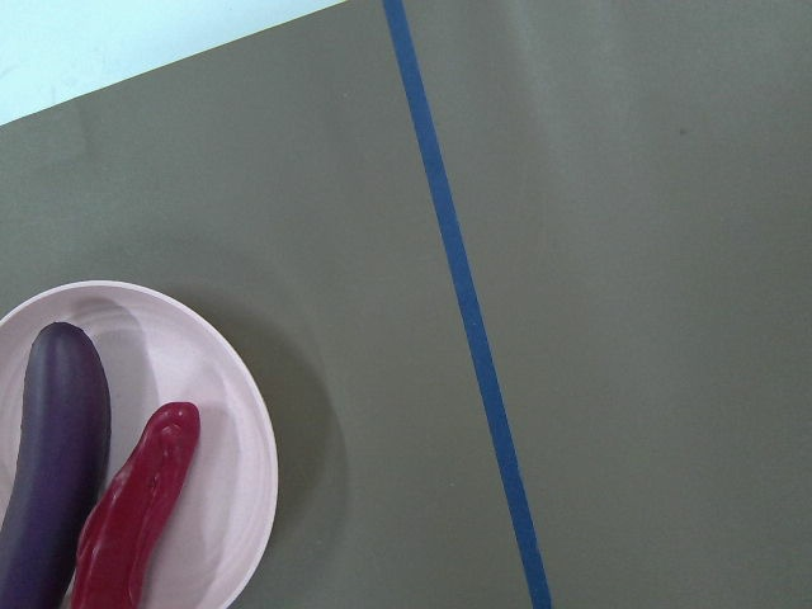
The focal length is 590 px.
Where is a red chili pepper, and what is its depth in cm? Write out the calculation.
Position in the image: (133, 520)
Edges: (103, 495), (170, 520)
Size in pixels = sqrt((170 - 103)^2 + (520 - 495)^2) = 72 px
Actual size ≈ 3.6 cm
Depth = focal length * actual size / size in pixels = 590 * 3.6 / 72 = 29.5 cm
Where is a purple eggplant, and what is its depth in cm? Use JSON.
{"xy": [52, 470], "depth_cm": 30.7}
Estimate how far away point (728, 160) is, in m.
0.282
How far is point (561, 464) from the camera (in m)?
0.300
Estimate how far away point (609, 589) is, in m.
0.297
